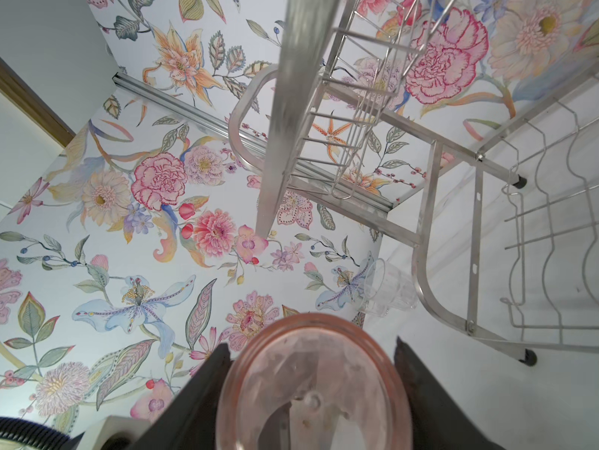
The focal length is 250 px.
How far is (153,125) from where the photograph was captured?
2.569ft

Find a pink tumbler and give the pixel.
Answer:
(314, 386)

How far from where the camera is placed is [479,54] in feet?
1.299

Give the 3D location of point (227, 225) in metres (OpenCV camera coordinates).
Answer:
(-0.212, -0.001, 0.753)

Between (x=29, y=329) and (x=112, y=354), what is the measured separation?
182mm

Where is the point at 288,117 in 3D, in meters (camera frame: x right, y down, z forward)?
(-0.004, -0.040, 0.098)

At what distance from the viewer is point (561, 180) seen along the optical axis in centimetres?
30.6

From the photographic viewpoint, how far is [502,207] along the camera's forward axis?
38.1 centimetres

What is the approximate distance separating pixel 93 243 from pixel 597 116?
38.74 inches

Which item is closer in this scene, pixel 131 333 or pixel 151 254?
pixel 131 333

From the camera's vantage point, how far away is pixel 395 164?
2.261ft

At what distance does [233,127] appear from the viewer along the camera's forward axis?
28.7 cm

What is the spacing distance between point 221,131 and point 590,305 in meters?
0.857

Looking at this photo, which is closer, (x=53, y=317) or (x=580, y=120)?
(x=580, y=120)

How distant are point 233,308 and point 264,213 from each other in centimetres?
57.4

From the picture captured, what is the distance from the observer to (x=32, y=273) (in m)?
0.628

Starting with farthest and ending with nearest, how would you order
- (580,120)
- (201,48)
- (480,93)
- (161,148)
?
1. (161,148)
2. (201,48)
3. (480,93)
4. (580,120)

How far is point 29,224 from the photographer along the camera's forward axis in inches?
25.60
